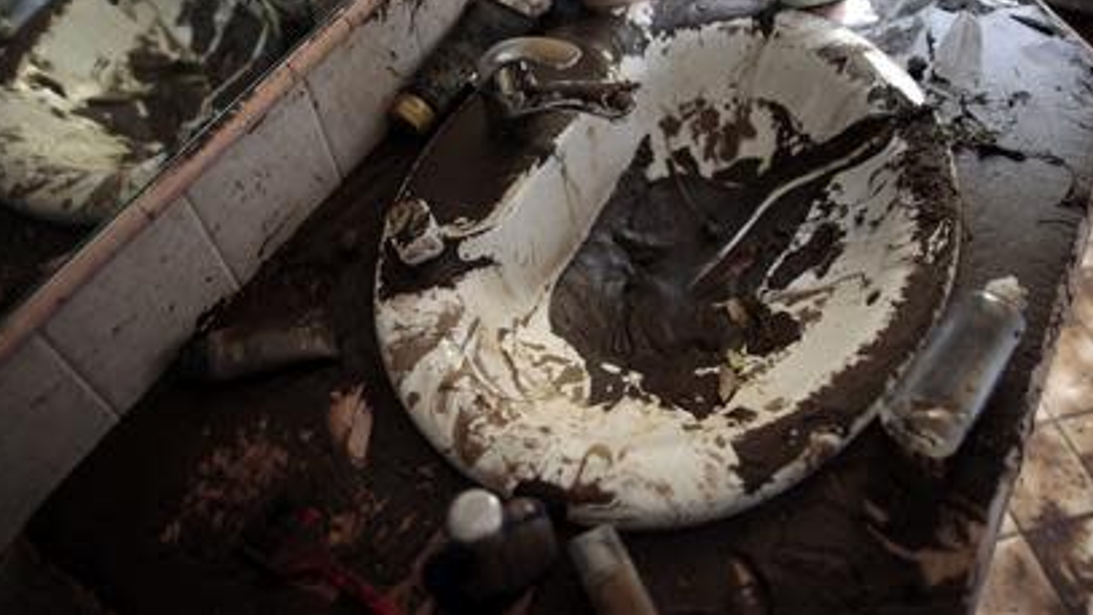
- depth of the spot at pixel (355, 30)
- Roughly 31.2 in from the viewpoint.
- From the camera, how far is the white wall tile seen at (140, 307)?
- Estimated at 27.6 in.
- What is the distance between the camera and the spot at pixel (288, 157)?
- 30.6 in.
